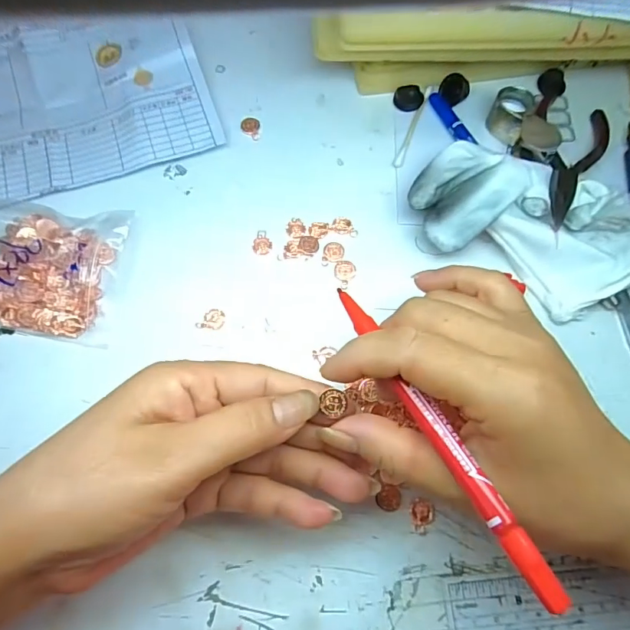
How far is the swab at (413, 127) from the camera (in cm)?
29.8
